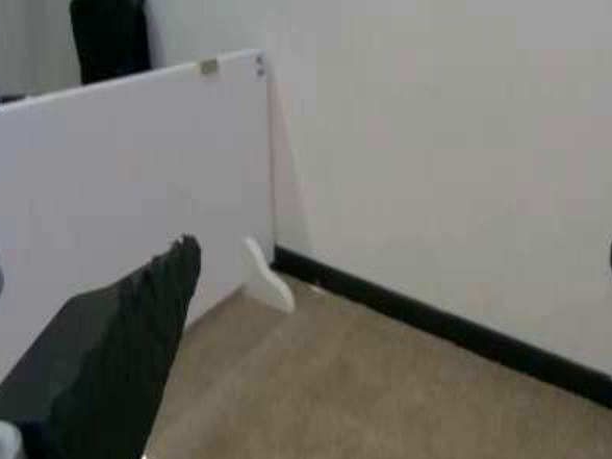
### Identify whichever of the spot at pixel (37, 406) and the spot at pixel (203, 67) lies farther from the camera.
The spot at pixel (203, 67).

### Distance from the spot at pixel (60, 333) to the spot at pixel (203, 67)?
0.998 metres.

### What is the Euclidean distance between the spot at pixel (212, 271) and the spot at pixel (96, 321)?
1.059 metres.

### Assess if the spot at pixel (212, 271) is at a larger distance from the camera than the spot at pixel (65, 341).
Yes.

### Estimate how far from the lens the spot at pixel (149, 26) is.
1.408 metres.

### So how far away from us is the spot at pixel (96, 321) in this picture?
0.091 metres.

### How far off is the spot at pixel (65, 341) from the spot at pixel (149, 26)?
1.431 metres.

